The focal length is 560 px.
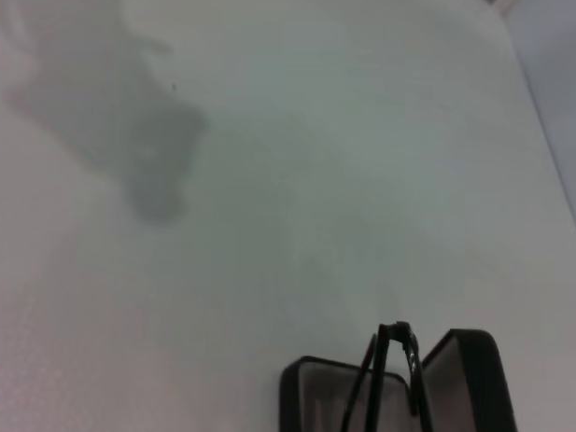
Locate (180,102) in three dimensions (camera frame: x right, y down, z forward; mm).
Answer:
(-53, -56, 281)

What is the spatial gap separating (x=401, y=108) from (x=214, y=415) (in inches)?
10.38

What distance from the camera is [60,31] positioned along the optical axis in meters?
0.259

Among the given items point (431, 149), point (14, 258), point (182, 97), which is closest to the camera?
point (14, 258)

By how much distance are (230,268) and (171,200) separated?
0.040 metres

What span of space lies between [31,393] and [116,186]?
88mm

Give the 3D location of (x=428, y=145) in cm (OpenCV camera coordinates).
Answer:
(9.9, -5.0, 40.0)

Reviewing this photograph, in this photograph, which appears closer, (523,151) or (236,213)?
(236,213)

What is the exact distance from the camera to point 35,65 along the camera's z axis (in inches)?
9.53

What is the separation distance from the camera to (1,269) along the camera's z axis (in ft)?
0.642

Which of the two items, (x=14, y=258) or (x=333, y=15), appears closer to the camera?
(x=14, y=258)

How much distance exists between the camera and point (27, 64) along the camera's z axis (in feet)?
0.787

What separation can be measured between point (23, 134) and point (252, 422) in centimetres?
14.4

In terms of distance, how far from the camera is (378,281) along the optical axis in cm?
30.3

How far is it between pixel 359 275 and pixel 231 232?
0.077 metres

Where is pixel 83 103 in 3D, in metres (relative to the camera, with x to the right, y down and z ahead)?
(-0.088, -0.049, 0.247)

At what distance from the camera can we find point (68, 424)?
0.607 feet

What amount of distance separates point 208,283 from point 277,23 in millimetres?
196

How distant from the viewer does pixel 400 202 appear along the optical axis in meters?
0.348

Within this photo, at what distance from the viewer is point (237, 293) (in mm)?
247

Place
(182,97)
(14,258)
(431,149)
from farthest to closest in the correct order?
(431,149), (182,97), (14,258)

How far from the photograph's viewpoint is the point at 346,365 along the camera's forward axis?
25.4 cm
